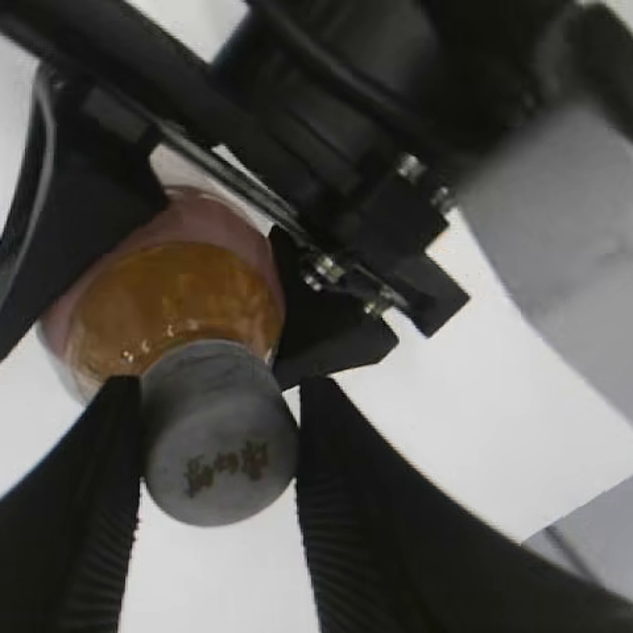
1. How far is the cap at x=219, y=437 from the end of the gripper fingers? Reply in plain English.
The cap at x=219, y=437 lies roughly 1.7 centimeters from the fingertips.
